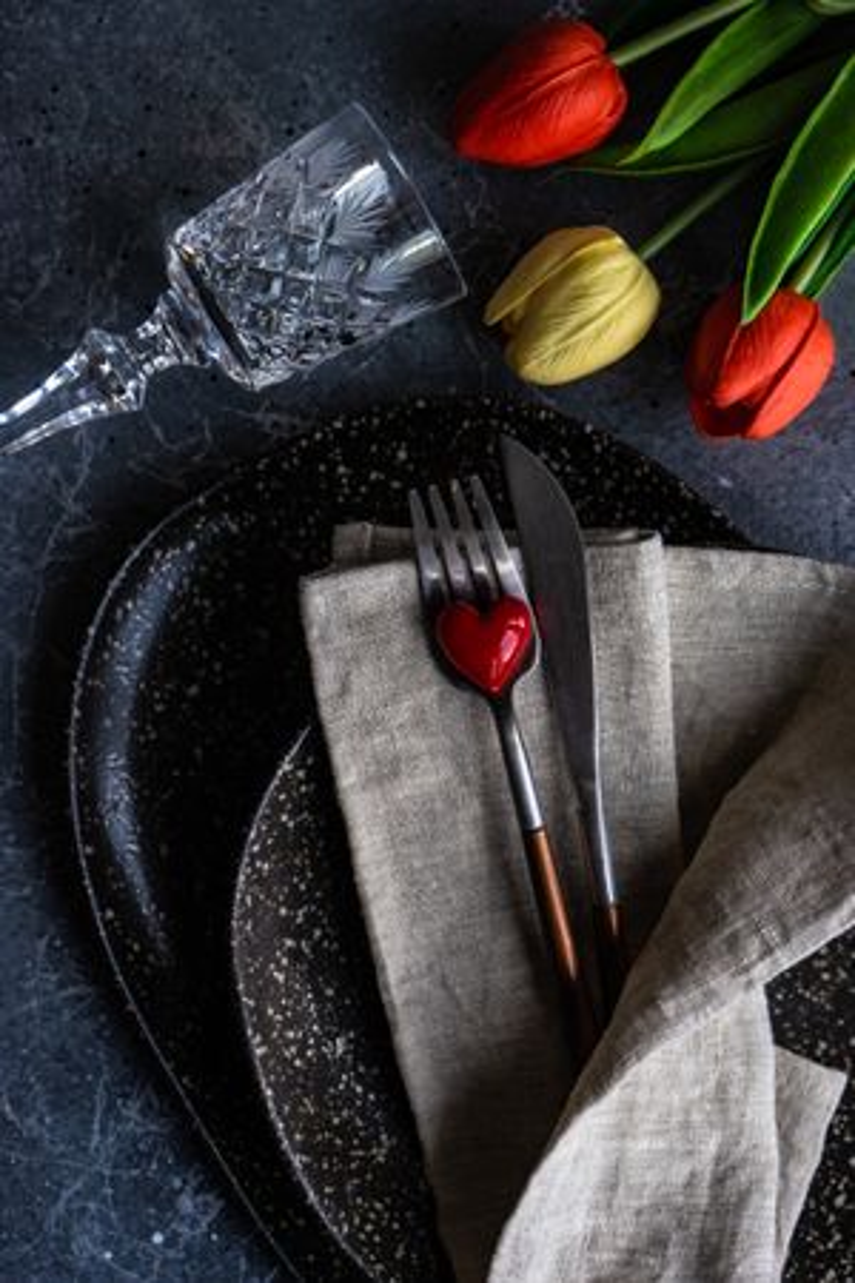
Could you tell me the width of the red heart ornament? Reply in plain English. Answer: Just about 2.4 cm.
How long would a straight line from the knife at [571, 677] to the wooden cutlery handle at [562, 942] be? Reply in plain English. Answer: roughly 6.9 cm
Camera-to-green tulip leaf at [725, 129] range? Reply in plain English. Answer: I'd estimate 76.4 cm.
